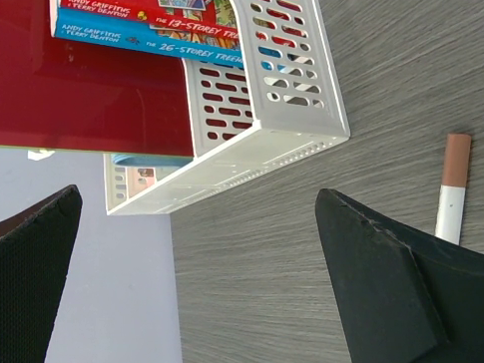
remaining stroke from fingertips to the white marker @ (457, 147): 0.059 m
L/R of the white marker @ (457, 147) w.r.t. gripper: Right
